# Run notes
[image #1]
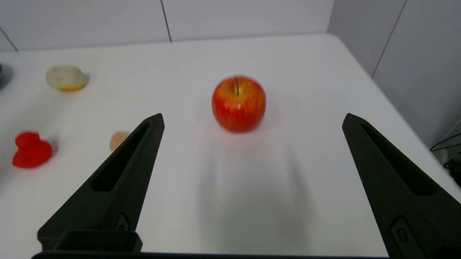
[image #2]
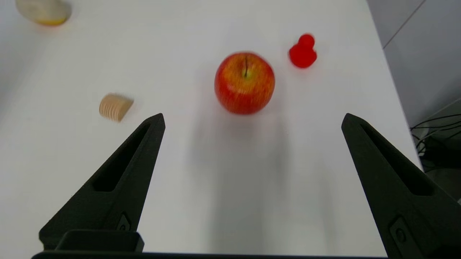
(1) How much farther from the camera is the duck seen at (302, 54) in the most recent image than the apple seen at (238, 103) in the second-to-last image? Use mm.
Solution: 58 mm
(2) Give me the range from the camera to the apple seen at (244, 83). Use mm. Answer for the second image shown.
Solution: around 283 mm
